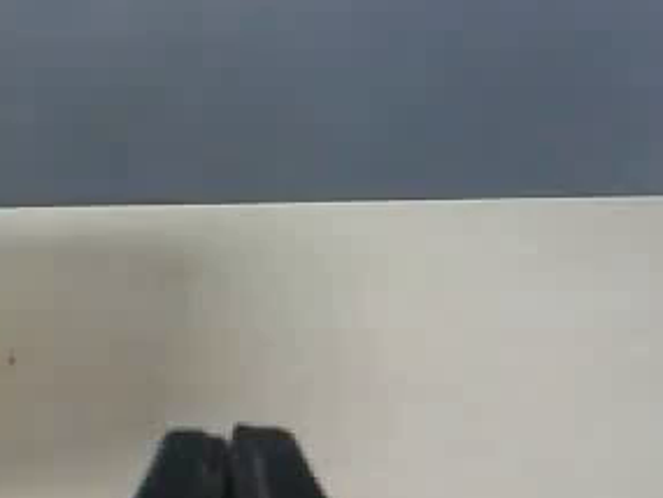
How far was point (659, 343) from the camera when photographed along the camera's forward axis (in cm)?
59.0

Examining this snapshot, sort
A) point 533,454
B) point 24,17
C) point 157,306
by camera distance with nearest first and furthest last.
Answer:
point 533,454 → point 157,306 → point 24,17

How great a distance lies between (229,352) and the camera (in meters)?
0.567

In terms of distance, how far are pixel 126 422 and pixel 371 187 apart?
1.773 feet

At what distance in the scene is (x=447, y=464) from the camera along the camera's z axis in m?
0.491

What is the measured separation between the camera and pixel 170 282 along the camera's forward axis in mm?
631

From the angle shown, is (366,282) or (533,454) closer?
(533,454)

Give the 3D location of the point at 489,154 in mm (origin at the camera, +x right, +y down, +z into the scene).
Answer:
(138, -83, 1020)

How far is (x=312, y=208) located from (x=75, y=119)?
1.013 feet

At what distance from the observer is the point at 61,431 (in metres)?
0.501

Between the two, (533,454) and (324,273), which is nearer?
(533,454)

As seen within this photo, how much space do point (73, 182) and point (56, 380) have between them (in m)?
0.460

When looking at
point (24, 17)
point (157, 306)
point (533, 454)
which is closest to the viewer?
point (533, 454)

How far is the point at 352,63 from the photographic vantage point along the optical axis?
3.158 feet

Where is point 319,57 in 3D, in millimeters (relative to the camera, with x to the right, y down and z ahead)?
(-10, -161, 955)

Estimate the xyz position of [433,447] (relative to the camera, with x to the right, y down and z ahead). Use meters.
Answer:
(0.043, 0.085, 0.503)

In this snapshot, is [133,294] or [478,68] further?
[478,68]

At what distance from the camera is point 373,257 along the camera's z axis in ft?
2.198

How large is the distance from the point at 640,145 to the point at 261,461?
979 millimetres

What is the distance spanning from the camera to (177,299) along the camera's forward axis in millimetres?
615

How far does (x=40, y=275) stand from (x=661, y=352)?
330 millimetres

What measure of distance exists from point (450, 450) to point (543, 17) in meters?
0.561

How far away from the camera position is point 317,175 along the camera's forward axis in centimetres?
100.3
